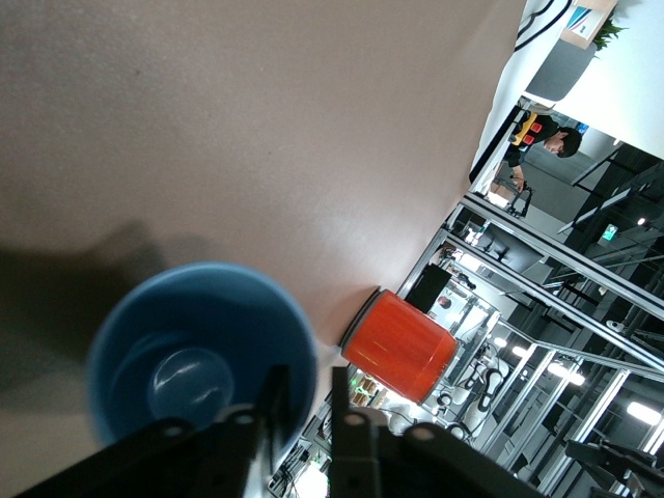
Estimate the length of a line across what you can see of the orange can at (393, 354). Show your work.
Physical span ≈ 17.0 cm
Endpoints: (377, 379), (421, 312)
Span in pixels = sqrt((421 - 377)^2 + (379 - 312)^2) = 80 px
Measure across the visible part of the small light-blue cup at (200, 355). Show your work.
Physical span ≈ 8.5 cm
Endpoints: (91, 347), (316, 364)
Span in pixels = sqrt((316 - 91)^2 + (364 - 347)^2) = 226 px
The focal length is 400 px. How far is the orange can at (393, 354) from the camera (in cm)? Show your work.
Depth = focal length * physical span / span in pixels = 400 * 17.0 / 80 = 85.0 cm
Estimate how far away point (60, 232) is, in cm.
12.5
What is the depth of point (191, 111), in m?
0.144
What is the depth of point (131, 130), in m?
0.127
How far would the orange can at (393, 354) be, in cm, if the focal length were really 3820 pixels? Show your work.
Depth = focal length * physical span / span in pixels = 3820 * 17.0 / 80 = 811.8 cm
